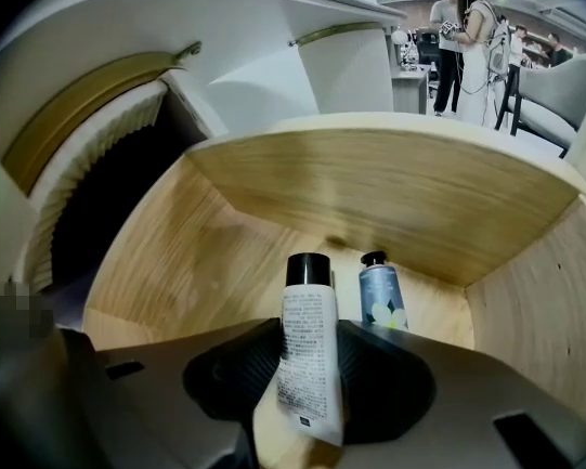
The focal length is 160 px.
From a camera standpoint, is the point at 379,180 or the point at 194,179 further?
the point at 194,179

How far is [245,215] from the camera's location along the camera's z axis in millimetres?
214

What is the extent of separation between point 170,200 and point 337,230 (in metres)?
0.178

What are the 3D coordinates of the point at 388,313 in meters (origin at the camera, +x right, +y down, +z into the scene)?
(0.056, 0.047, 0.082)

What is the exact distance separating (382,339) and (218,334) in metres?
0.077

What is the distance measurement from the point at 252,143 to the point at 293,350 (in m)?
0.128

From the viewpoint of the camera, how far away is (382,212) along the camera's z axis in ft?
0.256

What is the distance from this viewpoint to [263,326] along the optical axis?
86 millimetres

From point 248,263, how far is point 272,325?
3.53 inches

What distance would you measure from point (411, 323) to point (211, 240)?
22.6 centimetres

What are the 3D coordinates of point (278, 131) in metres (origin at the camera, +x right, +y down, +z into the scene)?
(-0.008, -0.050, 0.074)

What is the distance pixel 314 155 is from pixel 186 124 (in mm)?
167

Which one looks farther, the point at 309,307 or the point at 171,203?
the point at 171,203

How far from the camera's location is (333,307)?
0.100 metres

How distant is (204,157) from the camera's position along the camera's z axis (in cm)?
14.2

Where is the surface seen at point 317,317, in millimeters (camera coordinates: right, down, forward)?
(15, 52, 94)

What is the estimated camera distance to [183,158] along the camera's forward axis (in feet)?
0.518

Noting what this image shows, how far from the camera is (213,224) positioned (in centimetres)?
21.0

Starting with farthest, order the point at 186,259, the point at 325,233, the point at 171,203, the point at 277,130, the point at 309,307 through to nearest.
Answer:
the point at 186,259, the point at 171,203, the point at 325,233, the point at 309,307, the point at 277,130

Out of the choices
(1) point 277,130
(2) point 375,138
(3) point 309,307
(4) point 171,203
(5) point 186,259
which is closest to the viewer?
(2) point 375,138

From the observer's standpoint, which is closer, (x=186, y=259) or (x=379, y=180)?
(x=379, y=180)

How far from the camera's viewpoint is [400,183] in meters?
0.058

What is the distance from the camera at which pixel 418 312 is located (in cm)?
8.5
